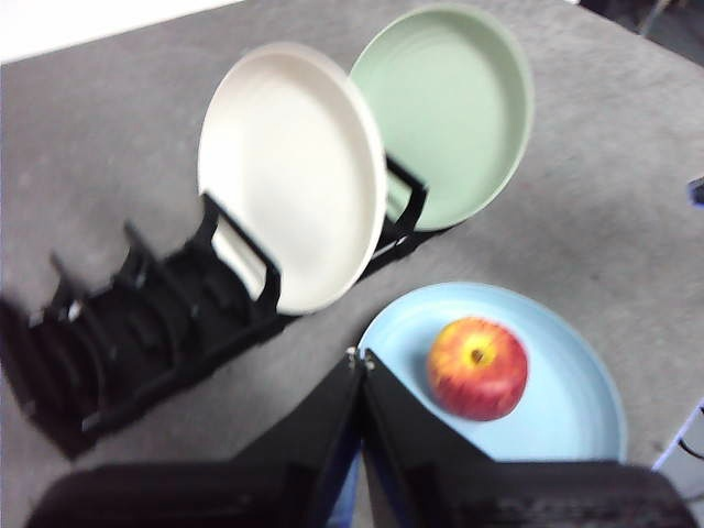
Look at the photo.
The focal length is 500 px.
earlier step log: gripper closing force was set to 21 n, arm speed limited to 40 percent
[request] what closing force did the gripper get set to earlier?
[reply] 21 n
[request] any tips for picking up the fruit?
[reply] grip it gently around its sides so it doesn't bruise or roll away.
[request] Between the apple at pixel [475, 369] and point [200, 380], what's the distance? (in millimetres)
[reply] Approx. 207 mm.
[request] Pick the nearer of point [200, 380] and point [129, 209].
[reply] Point [200, 380].
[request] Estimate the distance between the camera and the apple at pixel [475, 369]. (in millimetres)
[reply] Approx. 345 mm.
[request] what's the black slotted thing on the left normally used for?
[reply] holding dishes upright to dry or store
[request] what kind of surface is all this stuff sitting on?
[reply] a grey, mottled tabletop or counter
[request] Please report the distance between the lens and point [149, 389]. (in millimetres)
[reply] Approx. 357 mm.
